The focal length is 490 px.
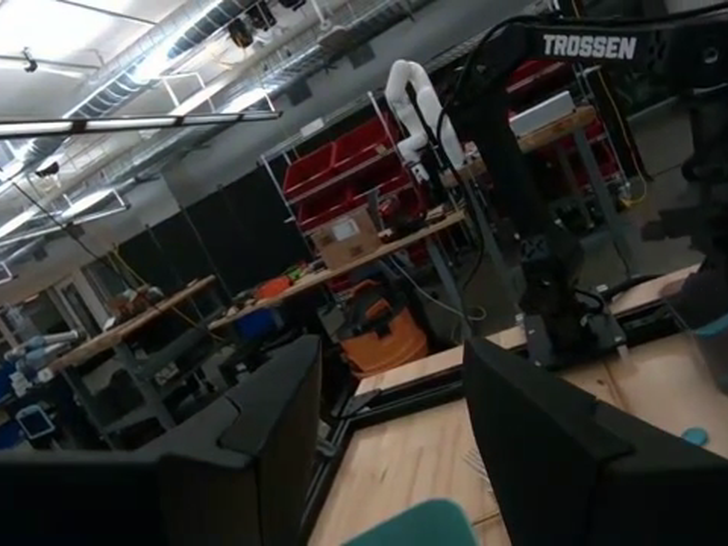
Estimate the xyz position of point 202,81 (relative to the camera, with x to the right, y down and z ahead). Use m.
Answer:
(-1.634, -1.936, 4.926)

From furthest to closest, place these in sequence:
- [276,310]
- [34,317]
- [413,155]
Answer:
[34,317] → [276,310] → [413,155]

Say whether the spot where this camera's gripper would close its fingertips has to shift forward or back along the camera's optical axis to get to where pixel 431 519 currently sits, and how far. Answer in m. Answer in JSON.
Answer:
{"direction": "forward", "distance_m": 0.323}

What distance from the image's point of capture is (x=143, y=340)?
12.559ft

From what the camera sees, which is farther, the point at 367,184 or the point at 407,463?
the point at 367,184

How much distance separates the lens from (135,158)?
5.02 m

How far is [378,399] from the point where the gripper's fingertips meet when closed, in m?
0.73

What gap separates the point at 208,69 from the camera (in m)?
4.91

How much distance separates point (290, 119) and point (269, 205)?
1.17 metres

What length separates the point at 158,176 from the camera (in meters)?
5.21

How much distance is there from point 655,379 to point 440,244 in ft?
7.97

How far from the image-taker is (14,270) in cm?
499.1

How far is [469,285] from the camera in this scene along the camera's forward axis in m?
3.65

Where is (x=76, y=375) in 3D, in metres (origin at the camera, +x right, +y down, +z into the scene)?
(-2.179, 0.775, 3.651)

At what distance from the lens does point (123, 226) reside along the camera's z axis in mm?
5146

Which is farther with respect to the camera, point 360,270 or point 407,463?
point 360,270

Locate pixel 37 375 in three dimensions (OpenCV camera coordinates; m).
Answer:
(-2.473, 0.774, 3.633)

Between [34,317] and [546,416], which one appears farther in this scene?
[34,317]

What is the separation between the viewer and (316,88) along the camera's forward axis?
5.12m

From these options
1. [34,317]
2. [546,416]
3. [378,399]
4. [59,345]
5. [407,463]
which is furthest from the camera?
[34,317]

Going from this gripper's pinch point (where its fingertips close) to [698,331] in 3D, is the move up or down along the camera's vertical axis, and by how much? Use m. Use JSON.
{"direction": "down", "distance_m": 0.038}

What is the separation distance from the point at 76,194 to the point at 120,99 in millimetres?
1332

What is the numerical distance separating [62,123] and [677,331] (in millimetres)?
4112

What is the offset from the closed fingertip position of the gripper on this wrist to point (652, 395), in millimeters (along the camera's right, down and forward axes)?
(313, 116, 438)

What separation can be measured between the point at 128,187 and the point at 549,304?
5.39m

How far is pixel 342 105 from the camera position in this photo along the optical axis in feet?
16.71

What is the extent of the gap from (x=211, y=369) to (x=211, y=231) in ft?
4.32
